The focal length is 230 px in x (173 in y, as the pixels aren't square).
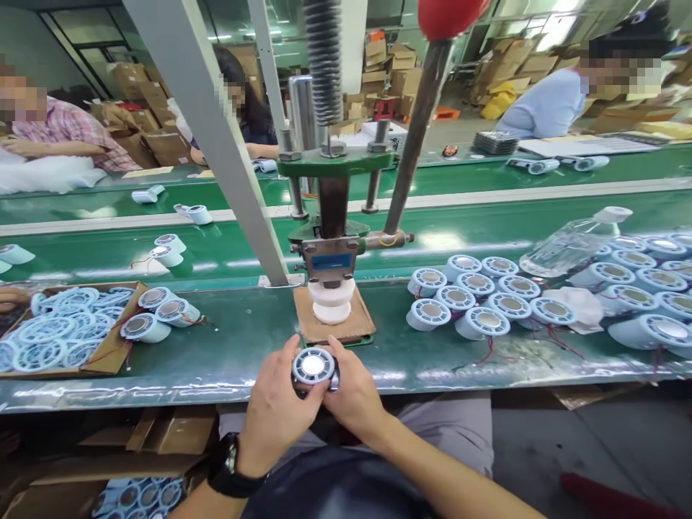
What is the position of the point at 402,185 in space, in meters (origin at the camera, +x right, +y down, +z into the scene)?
(0.048, -0.086, 0.211)

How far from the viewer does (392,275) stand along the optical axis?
1.692 feet

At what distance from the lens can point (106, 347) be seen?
0.299 metres

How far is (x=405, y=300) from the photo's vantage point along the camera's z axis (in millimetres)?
468

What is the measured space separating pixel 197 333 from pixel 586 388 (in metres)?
1.006

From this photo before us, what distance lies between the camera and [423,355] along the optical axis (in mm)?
389

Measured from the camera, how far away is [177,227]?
67.9 cm

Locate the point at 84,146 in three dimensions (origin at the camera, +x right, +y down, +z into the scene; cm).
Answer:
(-113.1, -65.1, 83.6)

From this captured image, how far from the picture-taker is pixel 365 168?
146 millimetres

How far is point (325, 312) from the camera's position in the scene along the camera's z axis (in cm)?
37.0

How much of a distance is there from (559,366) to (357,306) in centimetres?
32.7

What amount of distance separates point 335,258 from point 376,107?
199.39 inches

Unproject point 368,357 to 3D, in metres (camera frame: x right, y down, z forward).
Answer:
(0.034, 0.211, 0.376)

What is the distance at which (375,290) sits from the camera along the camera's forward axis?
47.9 centimetres

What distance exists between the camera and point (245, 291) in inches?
18.18

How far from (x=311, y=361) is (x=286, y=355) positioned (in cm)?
6.2
